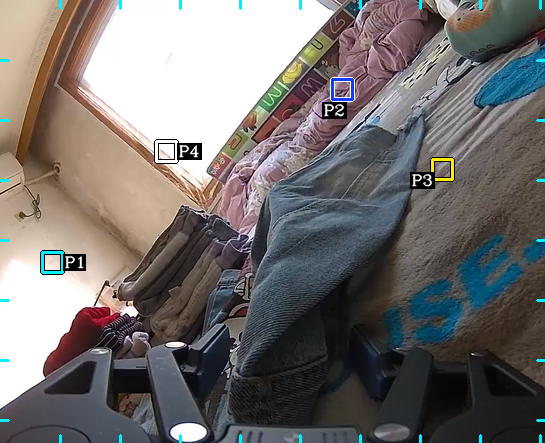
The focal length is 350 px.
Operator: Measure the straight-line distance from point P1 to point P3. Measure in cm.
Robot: 245 centimeters
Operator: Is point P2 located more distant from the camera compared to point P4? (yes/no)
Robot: No
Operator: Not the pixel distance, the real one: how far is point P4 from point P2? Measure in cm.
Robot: 128 centimeters
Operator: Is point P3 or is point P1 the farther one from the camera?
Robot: Point P1
